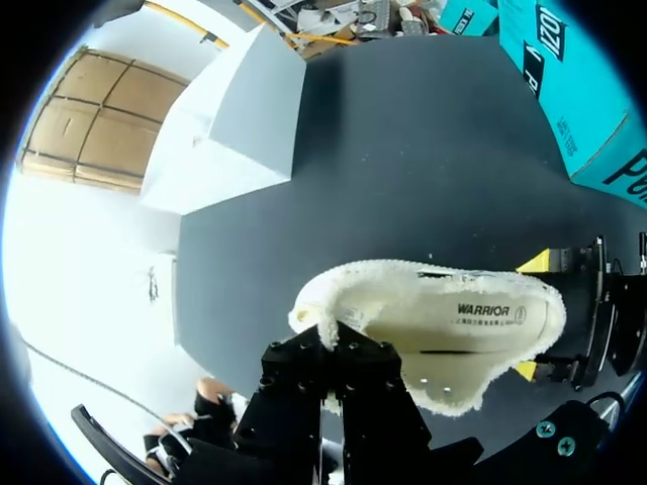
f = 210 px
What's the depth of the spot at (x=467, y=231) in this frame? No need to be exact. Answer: Roughly 0.18 metres from the viewpoint.
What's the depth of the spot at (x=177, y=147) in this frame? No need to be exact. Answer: Roughly 0.42 metres from the viewpoint.
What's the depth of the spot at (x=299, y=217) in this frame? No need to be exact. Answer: Roughly 0.28 metres from the viewpoint.
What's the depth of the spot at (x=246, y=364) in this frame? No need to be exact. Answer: Roughly 0.30 metres from the viewpoint.
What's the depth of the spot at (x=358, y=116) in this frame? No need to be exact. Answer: Roughly 0.25 metres from the viewpoint.
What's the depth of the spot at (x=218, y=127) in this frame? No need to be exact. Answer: Roughly 0.18 metres from the viewpoint.
